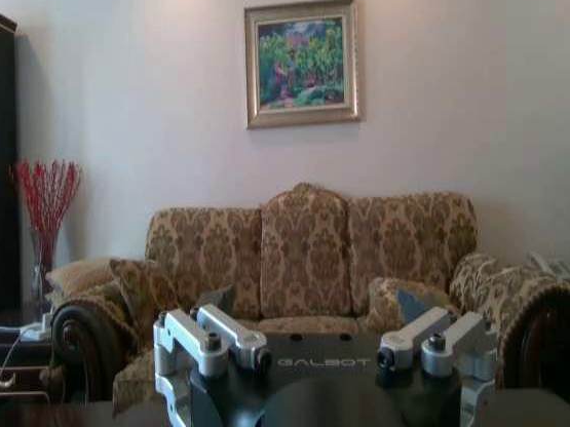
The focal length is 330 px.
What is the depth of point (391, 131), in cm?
226.6
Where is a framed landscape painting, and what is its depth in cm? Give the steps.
Pixel: (303, 64)
Edges: (246, 67), (357, 58)
Apparent size = sqrt((357 - 246)^2 + (67 - 58)^2) = 111 px
True size: about 77.9 cm
Distance = focal length * true size / apparent size = 330 * 77.9 / 111 = 231.6 cm
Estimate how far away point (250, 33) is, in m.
2.35
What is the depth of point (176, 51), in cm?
241.4
